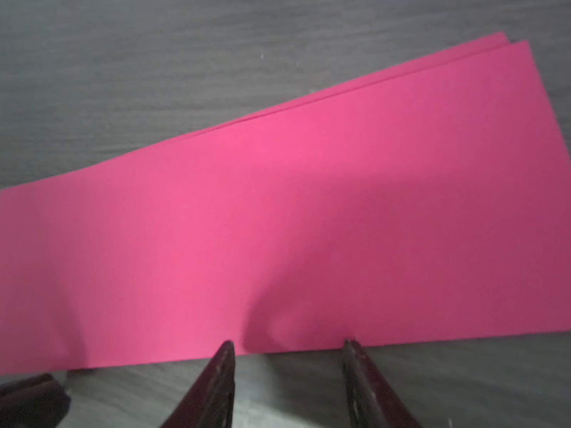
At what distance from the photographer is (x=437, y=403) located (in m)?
0.084

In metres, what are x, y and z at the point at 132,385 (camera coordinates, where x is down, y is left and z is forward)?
(0.079, 0.075, 0.120)

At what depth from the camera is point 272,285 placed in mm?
102

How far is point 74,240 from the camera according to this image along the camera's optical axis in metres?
0.138

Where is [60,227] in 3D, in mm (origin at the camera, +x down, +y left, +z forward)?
(7, 129, 143)

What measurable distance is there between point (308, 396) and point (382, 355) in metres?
0.034

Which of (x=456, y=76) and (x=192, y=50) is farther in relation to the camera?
(x=192, y=50)

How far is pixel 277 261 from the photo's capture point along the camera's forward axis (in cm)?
10.3

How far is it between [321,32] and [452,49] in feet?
0.196

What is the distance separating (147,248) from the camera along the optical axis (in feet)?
0.405

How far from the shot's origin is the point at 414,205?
90mm

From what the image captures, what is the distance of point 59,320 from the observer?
0.434 ft

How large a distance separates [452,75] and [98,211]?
0.183 m

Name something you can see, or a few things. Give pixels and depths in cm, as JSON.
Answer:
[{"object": "folded pink paper", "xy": [299, 223], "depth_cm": 10.2}]

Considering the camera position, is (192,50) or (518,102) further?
(192,50)

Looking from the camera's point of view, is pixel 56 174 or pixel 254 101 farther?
pixel 56 174

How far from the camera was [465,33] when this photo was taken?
10.0cm

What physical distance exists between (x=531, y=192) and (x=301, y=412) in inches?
4.58
